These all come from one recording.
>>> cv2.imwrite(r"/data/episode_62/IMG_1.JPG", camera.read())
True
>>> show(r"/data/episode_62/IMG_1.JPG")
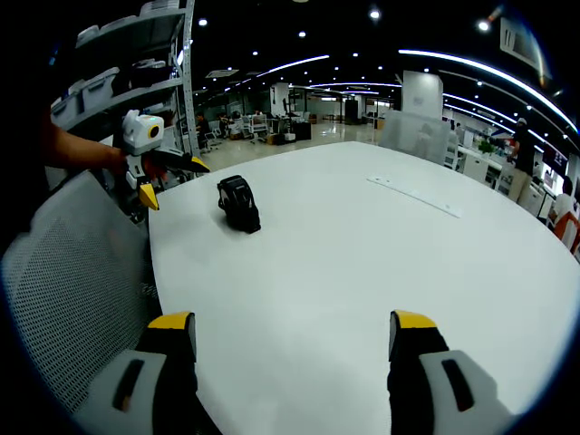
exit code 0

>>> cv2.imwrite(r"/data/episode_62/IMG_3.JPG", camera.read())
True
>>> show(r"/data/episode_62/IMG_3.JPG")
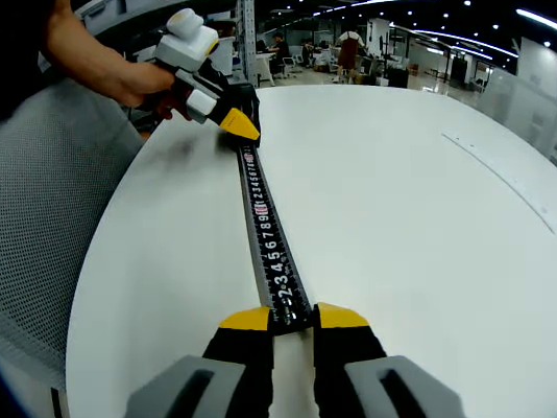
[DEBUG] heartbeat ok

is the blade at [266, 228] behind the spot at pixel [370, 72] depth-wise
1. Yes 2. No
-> 2
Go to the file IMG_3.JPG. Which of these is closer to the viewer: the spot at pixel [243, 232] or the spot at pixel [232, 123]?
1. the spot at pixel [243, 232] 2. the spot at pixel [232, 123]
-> 1
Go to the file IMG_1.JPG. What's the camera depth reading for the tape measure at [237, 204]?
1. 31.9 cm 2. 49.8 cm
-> 1
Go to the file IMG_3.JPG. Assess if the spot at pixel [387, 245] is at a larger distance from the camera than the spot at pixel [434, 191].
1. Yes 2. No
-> 2
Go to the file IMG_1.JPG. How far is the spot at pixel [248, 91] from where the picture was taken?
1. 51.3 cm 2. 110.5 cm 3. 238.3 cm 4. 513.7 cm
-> 4
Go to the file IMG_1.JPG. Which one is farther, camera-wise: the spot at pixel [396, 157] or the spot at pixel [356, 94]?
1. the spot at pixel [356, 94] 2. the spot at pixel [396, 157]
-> 1
